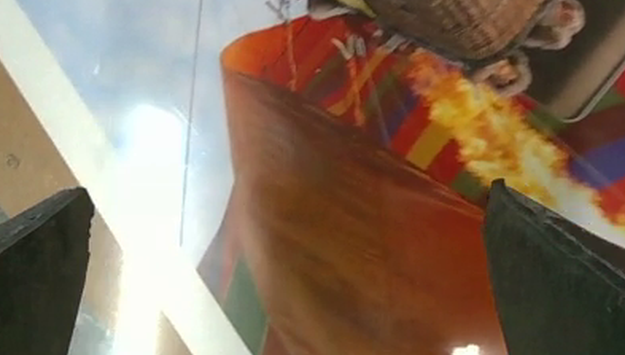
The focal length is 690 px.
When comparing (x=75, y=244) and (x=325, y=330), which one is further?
(x=325, y=330)

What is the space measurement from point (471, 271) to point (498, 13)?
0.250ft

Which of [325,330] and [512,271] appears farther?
[325,330]

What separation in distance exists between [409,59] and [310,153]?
0.135ft

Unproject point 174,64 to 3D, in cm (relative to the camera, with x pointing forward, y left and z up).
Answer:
(21.6, 4.4, 3.6)

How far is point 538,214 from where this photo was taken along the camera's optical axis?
0.12 metres

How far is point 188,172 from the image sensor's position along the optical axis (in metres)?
0.22

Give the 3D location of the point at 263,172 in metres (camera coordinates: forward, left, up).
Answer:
(0.213, 0.015, 0.002)

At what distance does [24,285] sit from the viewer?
0.367ft

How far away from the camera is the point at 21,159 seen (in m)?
0.23

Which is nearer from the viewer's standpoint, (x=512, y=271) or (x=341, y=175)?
(x=512, y=271)

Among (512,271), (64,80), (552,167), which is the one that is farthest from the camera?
(64,80)

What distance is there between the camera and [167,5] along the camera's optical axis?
21.5 centimetres

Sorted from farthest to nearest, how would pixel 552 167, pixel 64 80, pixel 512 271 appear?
pixel 64 80 → pixel 552 167 → pixel 512 271

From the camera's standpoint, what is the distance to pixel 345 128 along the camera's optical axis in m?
0.21

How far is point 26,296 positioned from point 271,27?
0.12 meters

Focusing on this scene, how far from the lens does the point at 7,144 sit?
0.738 feet

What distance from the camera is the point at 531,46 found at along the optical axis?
0.658ft

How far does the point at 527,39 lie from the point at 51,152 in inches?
6.04

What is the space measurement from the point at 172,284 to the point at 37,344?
10.1cm

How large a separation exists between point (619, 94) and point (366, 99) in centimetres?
7.2

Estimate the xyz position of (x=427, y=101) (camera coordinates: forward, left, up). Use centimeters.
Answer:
(20.5, -3.4, 2.3)

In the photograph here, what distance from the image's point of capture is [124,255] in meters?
0.22
